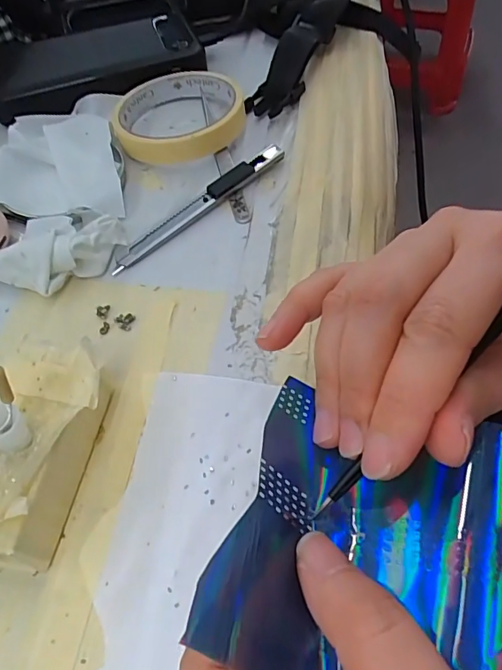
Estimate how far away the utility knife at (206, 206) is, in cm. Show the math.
Opposite edges: (112, 273), (283, 151)
Physical span parallel to the image plane ≈ 12.5 cm
Apparent span = √((283 − 112)² + (273 − 151)²) = 210 px
Focal length ≈ 470 px
Distance from the camera = focal length × physical span / apparent span = 470 × 12.5 / 210 = 28.0 cm
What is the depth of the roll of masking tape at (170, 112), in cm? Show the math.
Opposite edges: (112, 118), (245, 118)
Physical span parallel to the image plane ≈ 9.0 cm
Apparent span = 245 − 112 = 133 px
Distance from the camera = focal length × physical span / apparent span = 470 × 9.0 / 133 = 31.8 cm
